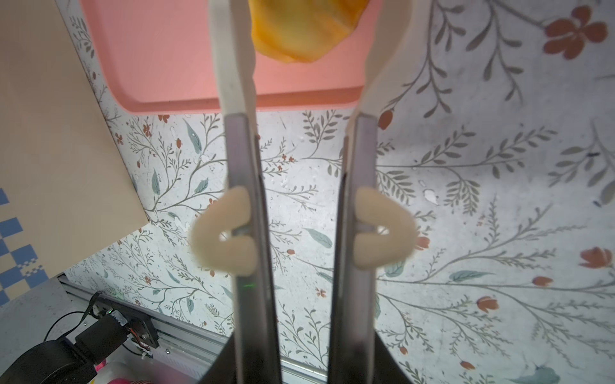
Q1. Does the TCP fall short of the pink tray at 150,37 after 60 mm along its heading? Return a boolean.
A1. true

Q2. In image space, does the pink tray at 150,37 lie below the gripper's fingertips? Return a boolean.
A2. false

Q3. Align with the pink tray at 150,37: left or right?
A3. left

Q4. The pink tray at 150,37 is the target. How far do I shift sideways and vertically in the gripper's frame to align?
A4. left 125 mm, up 111 mm

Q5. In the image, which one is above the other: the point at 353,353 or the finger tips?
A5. the finger tips

